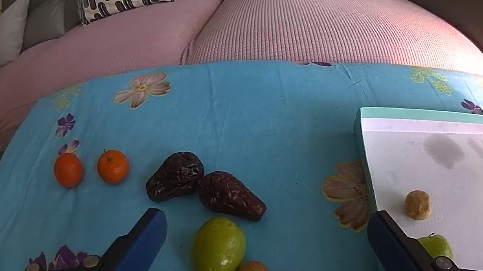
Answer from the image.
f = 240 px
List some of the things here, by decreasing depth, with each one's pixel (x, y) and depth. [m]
1. brown round fruit: [112, 166], 0.200 m
2. brown round fruit: [68, 170], 0.193 m
3. dark brown dried fruit: [181, 173], 0.189 m
4. dark brown dried fruit: [219, 191], 0.177 m
5. brown round fruit: [417, 203], 0.160 m
6. green apple: [436, 245], 0.121 m

